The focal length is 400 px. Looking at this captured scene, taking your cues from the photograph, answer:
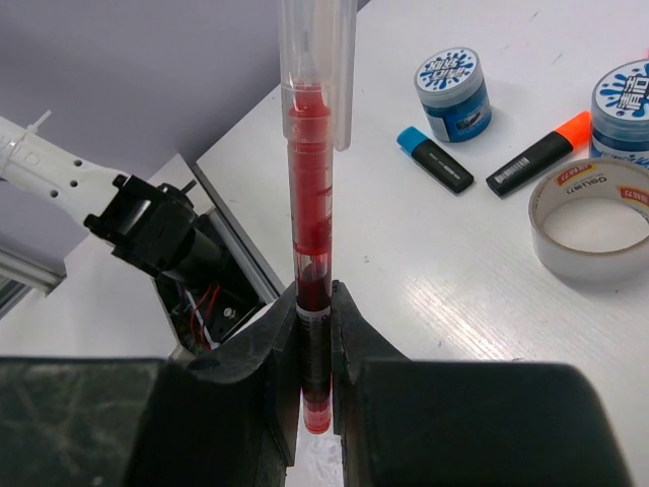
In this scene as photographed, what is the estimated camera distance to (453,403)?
3.2cm

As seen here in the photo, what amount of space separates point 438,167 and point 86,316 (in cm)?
52.6

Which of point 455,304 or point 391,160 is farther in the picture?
point 391,160

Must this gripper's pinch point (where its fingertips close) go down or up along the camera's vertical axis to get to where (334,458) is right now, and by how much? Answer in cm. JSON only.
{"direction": "down", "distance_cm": 15.1}

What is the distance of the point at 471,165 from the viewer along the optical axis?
399 millimetres

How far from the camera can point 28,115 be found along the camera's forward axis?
550 millimetres

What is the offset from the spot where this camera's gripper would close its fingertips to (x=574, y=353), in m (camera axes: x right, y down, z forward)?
(0.175, 0.060, 0.127)

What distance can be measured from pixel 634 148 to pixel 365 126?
292 mm

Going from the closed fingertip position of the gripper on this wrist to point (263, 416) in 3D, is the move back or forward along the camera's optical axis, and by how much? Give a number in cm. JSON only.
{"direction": "back", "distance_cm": 7.9}

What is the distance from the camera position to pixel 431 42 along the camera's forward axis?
1.745 ft

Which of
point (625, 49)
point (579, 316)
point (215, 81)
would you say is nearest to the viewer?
point (579, 316)

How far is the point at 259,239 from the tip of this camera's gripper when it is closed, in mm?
349

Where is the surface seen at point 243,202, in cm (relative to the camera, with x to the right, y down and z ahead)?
(-12.1, -5.2, 54.0)

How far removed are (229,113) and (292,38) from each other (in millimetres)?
679

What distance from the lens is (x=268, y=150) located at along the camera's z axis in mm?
576

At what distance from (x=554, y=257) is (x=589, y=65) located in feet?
0.774

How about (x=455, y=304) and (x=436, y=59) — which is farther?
(x=436, y=59)

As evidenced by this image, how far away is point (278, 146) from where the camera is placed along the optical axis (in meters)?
0.570

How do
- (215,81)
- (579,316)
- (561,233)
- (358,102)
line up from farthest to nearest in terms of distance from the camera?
(215,81) → (358,102) → (561,233) → (579,316)

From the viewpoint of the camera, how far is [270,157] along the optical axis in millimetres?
565

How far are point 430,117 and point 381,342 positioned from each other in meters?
0.369

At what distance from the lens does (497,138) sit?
15.81 inches

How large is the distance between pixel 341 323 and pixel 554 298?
26.1cm

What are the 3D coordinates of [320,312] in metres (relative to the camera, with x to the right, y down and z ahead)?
(-0.003, 0.019, 0.106)

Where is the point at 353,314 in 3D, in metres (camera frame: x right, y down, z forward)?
(0.005, 0.020, 0.109)

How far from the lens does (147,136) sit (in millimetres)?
647

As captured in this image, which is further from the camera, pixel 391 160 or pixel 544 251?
pixel 391 160
